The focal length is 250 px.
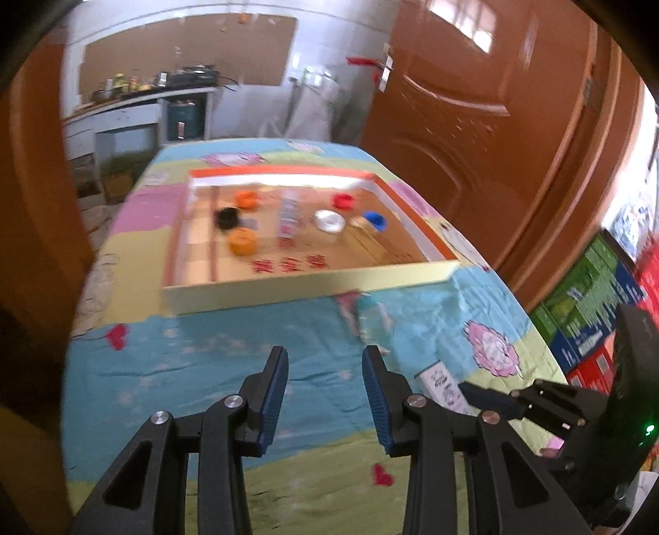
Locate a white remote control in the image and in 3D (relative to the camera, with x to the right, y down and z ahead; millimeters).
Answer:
(443, 385), at (87, 73, 165)

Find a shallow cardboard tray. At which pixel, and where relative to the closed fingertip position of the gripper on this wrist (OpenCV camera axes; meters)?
[305, 290], offset (-0.018, -0.032, 0.081)

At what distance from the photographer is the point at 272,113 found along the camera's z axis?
1644mm

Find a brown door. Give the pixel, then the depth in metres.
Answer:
(474, 115), 0.504 metres

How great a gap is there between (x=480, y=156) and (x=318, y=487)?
76.9cm

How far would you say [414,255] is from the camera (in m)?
0.31

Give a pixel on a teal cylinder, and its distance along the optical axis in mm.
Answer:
(373, 317), 216 mm

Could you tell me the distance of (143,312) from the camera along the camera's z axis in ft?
0.55

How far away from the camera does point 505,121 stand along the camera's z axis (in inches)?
16.56

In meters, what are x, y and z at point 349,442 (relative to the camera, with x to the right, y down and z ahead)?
(0.015, 0.103, 0.146)

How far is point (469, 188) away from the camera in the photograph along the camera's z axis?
1.970 feet

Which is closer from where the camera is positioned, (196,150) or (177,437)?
(177,437)

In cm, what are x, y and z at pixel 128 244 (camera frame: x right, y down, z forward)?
(-22.0, -4.8, 21.3)

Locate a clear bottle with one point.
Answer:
(287, 218)

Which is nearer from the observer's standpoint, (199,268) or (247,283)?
(247,283)

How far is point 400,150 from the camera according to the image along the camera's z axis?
2.701 ft

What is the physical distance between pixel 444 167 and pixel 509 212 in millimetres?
264

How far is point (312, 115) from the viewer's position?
4.032 ft

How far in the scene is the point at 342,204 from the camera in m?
0.33

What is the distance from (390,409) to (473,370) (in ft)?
0.59

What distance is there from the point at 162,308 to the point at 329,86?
4.890 ft

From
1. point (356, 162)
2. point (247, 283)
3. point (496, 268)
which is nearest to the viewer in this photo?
point (247, 283)
